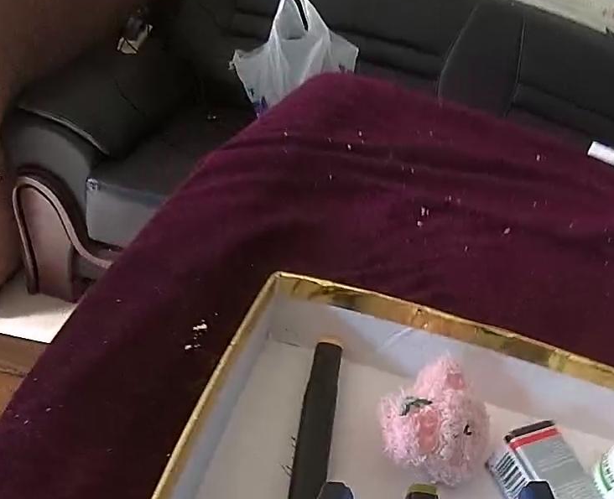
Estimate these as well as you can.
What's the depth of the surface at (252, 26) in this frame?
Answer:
129.8 centimetres
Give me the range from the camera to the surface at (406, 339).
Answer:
23.5 centimetres
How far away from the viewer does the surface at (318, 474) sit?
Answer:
18.4 centimetres
